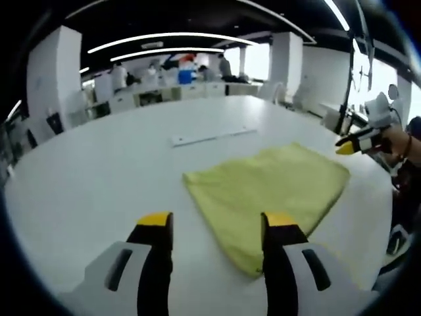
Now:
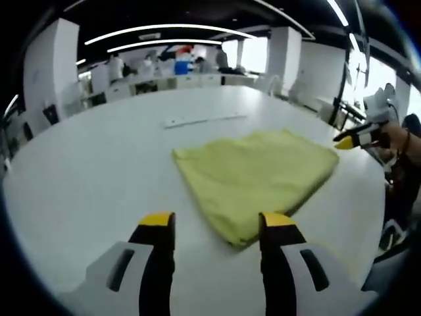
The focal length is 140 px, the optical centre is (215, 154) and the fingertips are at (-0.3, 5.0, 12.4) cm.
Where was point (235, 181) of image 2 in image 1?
[250, 207]
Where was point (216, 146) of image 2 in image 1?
[228, 168]
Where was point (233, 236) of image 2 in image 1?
[249, 266]
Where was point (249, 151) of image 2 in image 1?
[263, 171]
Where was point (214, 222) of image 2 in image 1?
[231, 253]
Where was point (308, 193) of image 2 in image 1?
[322, 213]
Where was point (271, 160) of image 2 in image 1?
[284, 180]
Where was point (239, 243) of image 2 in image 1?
[254, 273]
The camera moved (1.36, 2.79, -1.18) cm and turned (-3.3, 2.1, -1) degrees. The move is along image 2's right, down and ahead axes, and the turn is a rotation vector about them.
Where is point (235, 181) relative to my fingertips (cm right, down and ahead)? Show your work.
In image 1: (250, 207)
Lens distortion: too large to triangulate
Depth ≈ 21.6 cm
Right of the camera = (x - centre x) × depth / focal length = (235 - 215) × 21.6 / 140 = 3.1 cm
Down from the camera = (y - centre y) × depth / focal length = (181 - 154) × 21.6 / 140 = 4.2 cm
From the fingertips = (right, down, depth) - fingertips = (3.1, 4.2, 21.6) - (-0.3, 5.0, 12.4) = (3.4, -0.8, 9.2) cm
Would closing now pinch that exact spot? no
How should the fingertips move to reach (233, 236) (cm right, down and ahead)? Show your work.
In image 1: (249, 266)
Lens distortion: too large to triangulate
Depth ≈ 13.7 cm
Right of the camera ≈ 2.0 cm
Down from the camera ≈ 9.2 cm
From the fingertips = (right, down, depth) - fingertips = (2.0, 9.2, 13.7) - (-0.3, 5.0, 12.4) = (2.3, 4.2, 1.3) cm
Would closing now pinch that exact spot? no
